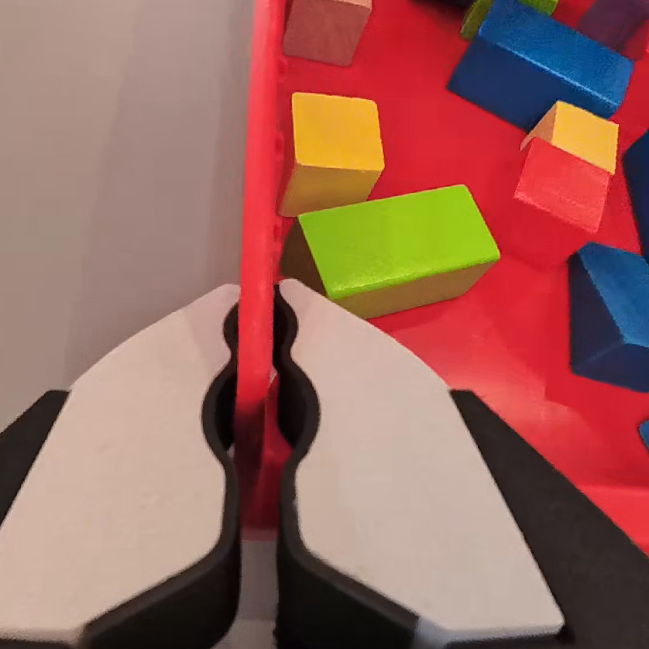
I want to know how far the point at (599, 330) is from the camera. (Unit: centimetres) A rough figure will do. Maybe 22 centimetres.
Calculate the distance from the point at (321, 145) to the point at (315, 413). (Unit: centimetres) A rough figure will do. Close to 13 centimetres.
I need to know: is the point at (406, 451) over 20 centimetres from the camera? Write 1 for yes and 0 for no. 0
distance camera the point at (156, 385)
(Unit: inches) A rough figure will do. The point at (156, 385) sits about 4 inches away.
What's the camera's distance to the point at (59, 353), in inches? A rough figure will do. About 7 inches.
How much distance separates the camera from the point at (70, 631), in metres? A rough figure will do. It's about 0.06 metres away.
